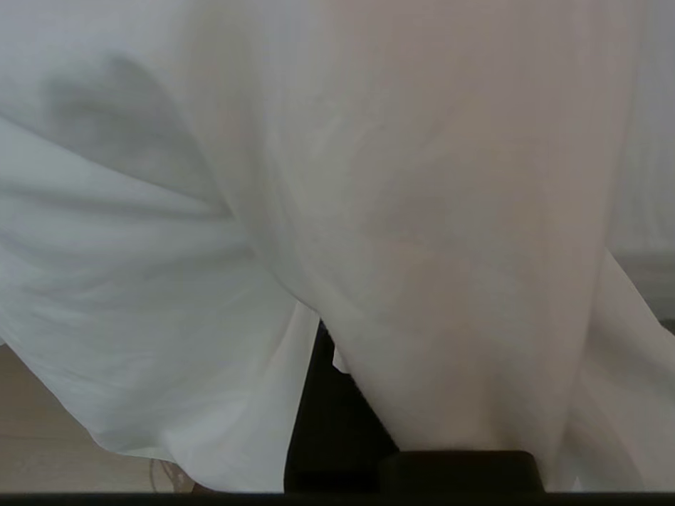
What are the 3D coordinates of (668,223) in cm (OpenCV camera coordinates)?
(19.2, -1.7, 25.8)

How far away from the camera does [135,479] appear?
44.35 inches

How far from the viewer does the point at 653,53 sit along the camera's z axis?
26.2 cm

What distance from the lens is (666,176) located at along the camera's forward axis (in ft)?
0.84

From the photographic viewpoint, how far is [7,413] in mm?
1322

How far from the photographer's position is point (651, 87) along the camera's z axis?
0.26m

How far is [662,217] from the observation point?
258mm

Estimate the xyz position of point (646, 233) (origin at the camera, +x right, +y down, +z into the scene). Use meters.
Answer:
(0.182, -0.012, 0.263)

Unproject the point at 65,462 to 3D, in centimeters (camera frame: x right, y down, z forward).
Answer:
(-70.0, 54.4, 121.8)

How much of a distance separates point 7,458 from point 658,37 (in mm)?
1656

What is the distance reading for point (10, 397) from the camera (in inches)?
52.27

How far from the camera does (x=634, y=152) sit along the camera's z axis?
0.860 feet

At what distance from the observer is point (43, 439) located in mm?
1256
